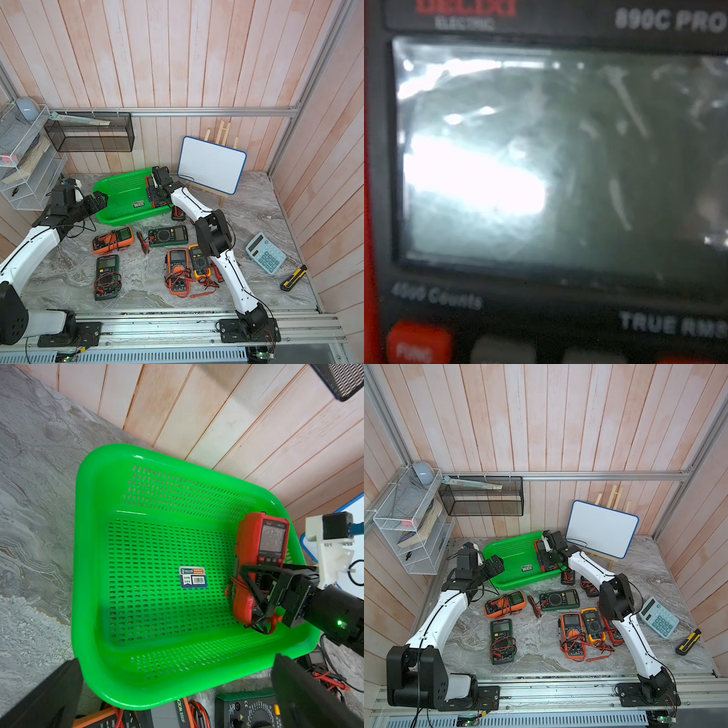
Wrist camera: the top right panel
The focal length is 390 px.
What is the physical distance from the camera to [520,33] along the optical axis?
0.053 metres

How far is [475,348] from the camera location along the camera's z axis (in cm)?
6.1

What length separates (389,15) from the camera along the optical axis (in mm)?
55

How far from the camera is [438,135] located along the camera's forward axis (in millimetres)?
58

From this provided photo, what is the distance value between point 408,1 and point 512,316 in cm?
4.6

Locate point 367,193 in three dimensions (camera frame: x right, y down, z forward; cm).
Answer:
(-2.7, 0.1, 6.1)

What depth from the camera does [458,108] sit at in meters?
0.057

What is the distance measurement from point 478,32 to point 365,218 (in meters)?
0.032

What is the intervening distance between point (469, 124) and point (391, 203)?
0.017 metres

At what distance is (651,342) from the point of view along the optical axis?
0.058 meters

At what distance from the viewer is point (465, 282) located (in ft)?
0.199

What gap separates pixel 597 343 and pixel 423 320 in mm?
27

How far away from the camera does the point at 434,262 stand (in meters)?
0.061

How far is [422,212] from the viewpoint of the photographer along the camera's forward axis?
6.0 cm

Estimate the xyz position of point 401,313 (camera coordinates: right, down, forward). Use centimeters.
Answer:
(-2.2, 1.8, 6.3)

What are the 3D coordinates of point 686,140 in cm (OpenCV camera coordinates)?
(2.0, -0.6, 5.4)

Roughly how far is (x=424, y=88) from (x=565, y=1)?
2.4cm
